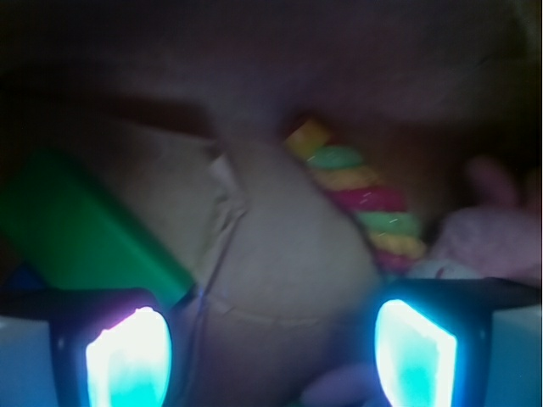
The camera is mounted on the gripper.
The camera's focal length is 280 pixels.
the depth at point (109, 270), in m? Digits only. 0.079
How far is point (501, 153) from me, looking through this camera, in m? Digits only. 0.098
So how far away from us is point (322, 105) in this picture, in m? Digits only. 0.098
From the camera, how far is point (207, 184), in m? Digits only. 0.096
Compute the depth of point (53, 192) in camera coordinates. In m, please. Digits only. 0.080
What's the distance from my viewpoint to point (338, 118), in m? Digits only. 0.101
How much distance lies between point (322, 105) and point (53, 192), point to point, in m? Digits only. 0.091
